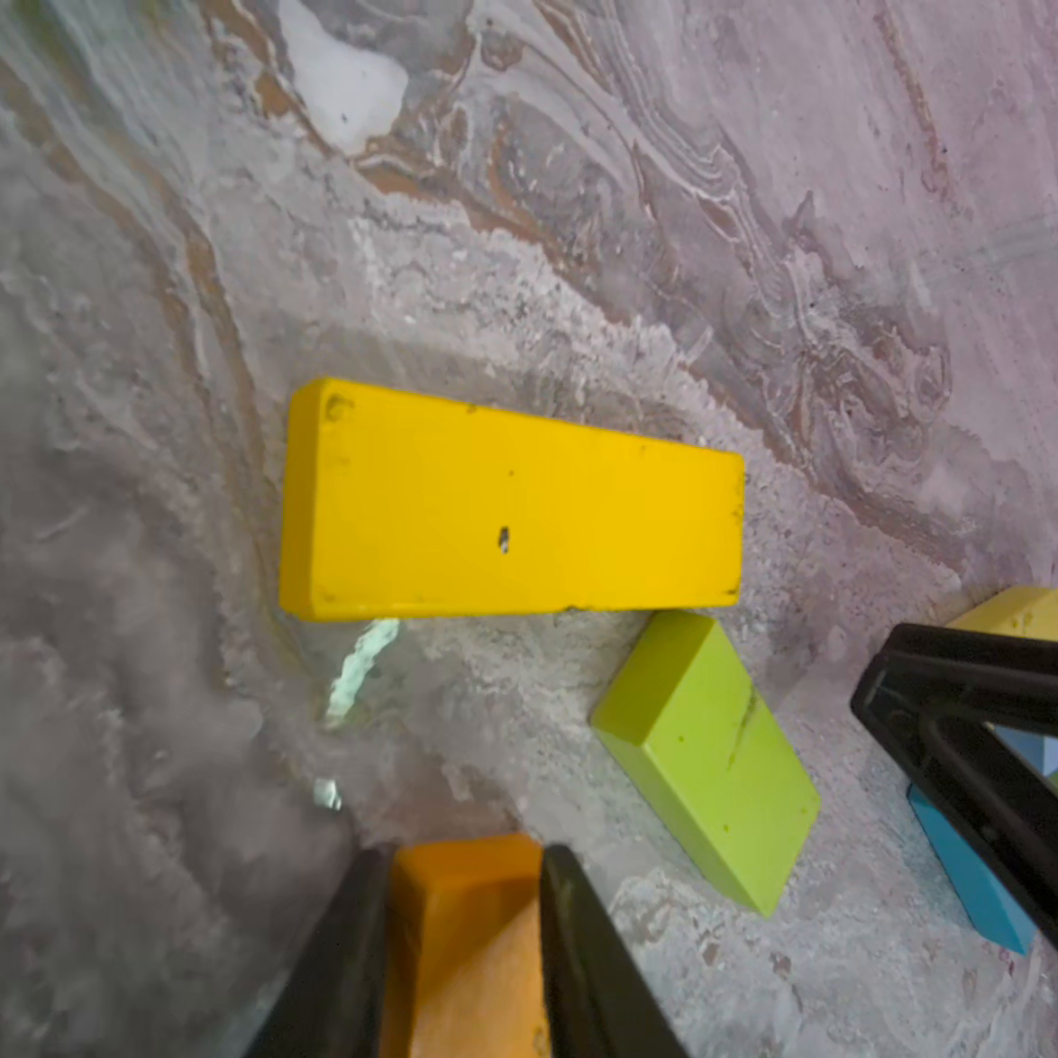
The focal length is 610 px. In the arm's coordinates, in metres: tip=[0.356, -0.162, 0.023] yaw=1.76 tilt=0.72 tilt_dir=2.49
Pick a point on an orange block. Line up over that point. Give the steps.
Orange block: at (463, 1007)
Where the gripper would land: (465, 875)
Error right in the image: about -0.003 m
Error up in the image: about -0.017 m
Image right, in the arm's axes = (cos(yaw), sin(yaw)) = (cos(1.76), sin(1.76)) = (-0.188, 0.982)
Image up, in the arm's axes = (-sin(yaw), cos(yaw)) = (-0.982, -0.188)
Move = error right * image right + error up * image up = -0.003 * (-0.188, 0.982) + (-0.017) * (-0.982, -0.188) = (0.017, 0.000) m
Goal = tip + move = (0.356, -0.162) + (0.017, 0.000) = (0.373, -0.162) m
Distance to move = sqrt(0.017^2 + 0.000^2) = 0.017 m
Lined up before moving (within 0.02 m)? 0.017 < 0.02, so yes
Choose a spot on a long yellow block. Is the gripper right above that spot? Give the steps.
Long yellow block: at (457, 508)
Where the gripper would land: (465, 875)
Error right in the image: about -0.005 m
Error up in the image: about 0.054 m
Image right, in the arm's axes = (cos(yaw), sin(yaw)) = (cos(1.76), sin(1.76)) = (-0.188, 0.982)
Image up, in the arm's axes = (-sin(yaw), cos(yaw)) = (-0.982, -0.188)
Move = error right * image right + error up * image up = -0.005 * (-0.188, 0.982) + 0.054 * (-0.982, -0.188) = (-0.052, -0.015) m
Goal = tip + move = (0.356, -0.162) + (-0.052, -0.015) = (0.304, -0.177) m
Distance to move = sqrt((-0.052)^2 + (-0.015)^2) = 0.054 m
Lined up (within 0.02 m)? 0.054 >= 0.02, so no
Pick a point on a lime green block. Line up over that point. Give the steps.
Lime green block: at (685, 723)
Where the gripper would land: (465, 875)
Error right in the image: about 0.047 m
Error up in the image: about 0.015 m
Image right, in the arm's axes = (cos(yaw), sin(yaw)) = (cos(1.76), sin(1.76)) = (-0.188, 0.982)
Image up, in the arm's axes = (-sin(yaw), cos(yaw)) = (-0.982, -0.188)
Move = error right * image right + error up * image up = 0.047 * (-0.188, 0.982) + 0.015 * (-0.982, -0.188) = (-0.024, 0.043) m
Goal = tip + move = (0.356, -0.162) + (-0.024, 0.043) = (0.332, -0.119) m
Distance to move = sqrt((-0.024)^2 + 0.043^2) = 0.049 m
Lined up before moving (within 0.02 m)? 0.049 >= 0.02, so no
